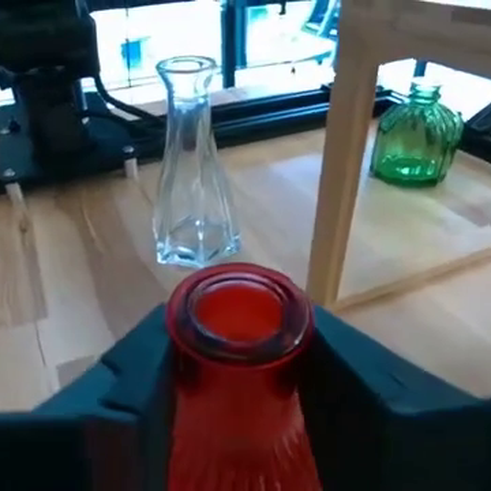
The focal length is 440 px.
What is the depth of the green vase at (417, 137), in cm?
35.8
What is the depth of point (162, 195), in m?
0.297
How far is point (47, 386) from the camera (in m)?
0.230
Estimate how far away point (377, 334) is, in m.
0.247
